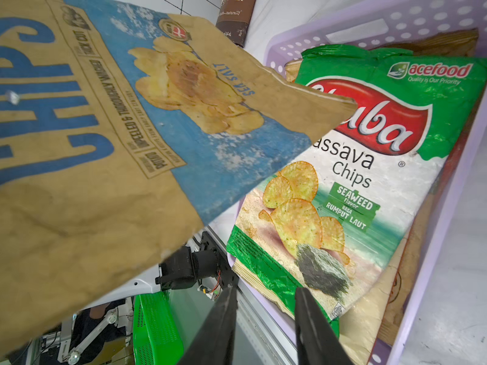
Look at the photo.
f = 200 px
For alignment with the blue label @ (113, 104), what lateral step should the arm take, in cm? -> Roughly 7.7 centimetres left.
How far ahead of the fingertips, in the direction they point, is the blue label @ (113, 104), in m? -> 0.045 metres along the approach axis.
